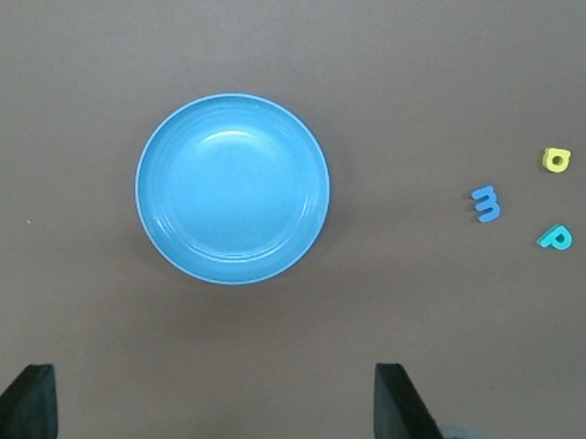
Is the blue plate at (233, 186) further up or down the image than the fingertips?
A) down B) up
B)
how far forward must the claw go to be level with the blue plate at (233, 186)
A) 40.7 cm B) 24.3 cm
A)
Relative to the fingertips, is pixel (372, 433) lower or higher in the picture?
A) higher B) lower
B)
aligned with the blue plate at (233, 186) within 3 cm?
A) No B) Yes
B)
